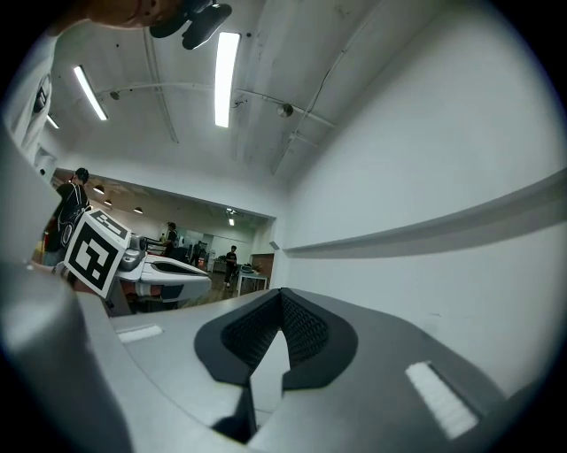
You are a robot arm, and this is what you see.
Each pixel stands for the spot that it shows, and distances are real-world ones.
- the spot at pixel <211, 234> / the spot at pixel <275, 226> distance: 12 feet
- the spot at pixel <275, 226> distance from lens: 10 feet
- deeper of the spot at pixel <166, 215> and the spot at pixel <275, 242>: the spot at pixel <166, 215>
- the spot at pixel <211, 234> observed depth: 17 feet
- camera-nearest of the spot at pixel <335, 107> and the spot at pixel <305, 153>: the spot at pixel <335, 107>
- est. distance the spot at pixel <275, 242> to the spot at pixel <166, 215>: 18 feet
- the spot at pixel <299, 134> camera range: 6 feet
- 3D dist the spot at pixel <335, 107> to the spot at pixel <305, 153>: 3 feet
